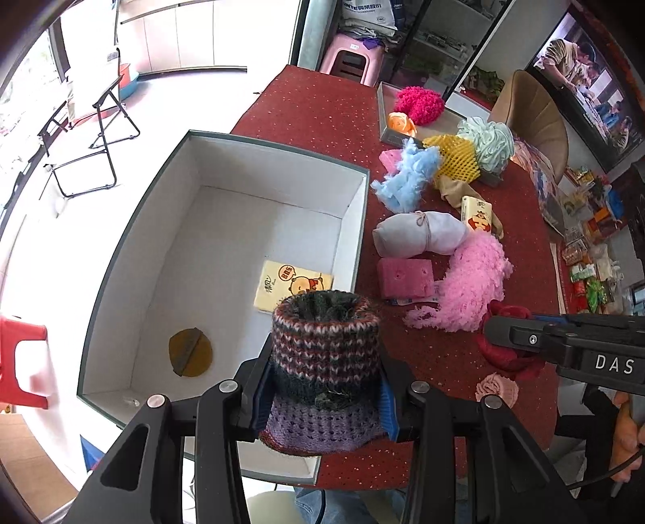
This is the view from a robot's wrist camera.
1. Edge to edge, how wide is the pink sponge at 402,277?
approx. 46 mm
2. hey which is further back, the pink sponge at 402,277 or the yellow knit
the yellow knit
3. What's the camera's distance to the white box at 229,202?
approx. 286 mm
